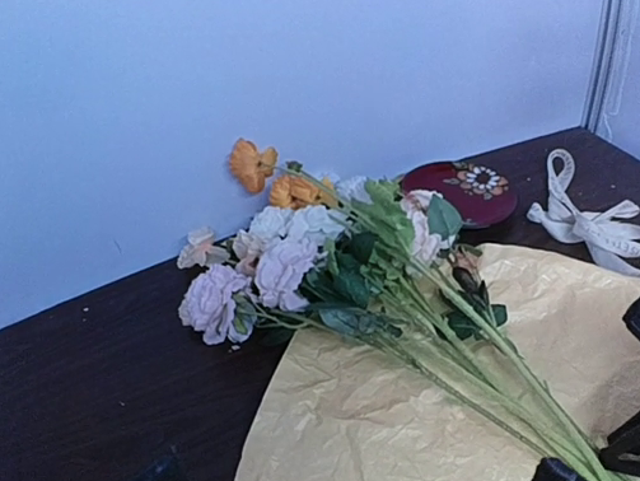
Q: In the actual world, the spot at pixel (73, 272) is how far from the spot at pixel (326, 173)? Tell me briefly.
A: About 35.7 cm, straight-line.
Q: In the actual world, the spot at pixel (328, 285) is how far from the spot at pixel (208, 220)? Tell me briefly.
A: About 21.9 cm, straight-line.
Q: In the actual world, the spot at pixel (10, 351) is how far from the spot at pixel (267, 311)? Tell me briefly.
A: About 34.2 cm, straight-line.
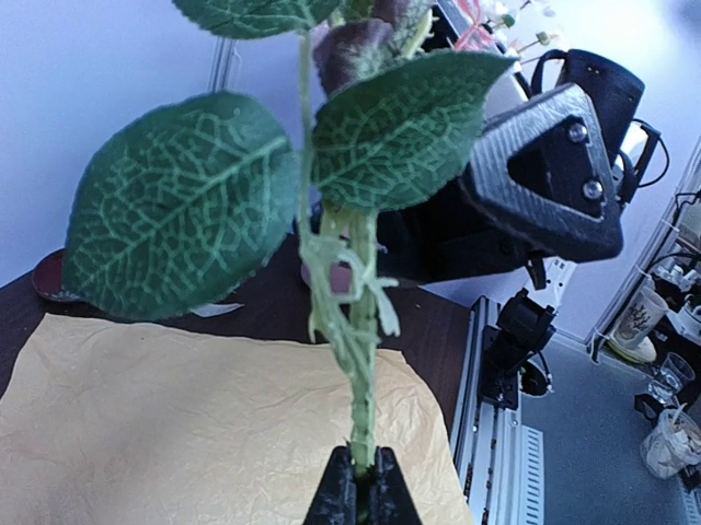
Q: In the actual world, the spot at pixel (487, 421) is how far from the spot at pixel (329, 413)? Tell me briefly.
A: About 23.2 cm, straight-line.
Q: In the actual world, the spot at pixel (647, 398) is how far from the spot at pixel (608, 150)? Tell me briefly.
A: About 68.3 cm, straight-line.
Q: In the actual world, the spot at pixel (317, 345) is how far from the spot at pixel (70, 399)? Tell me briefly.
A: About 34.2 cm, straight-line.
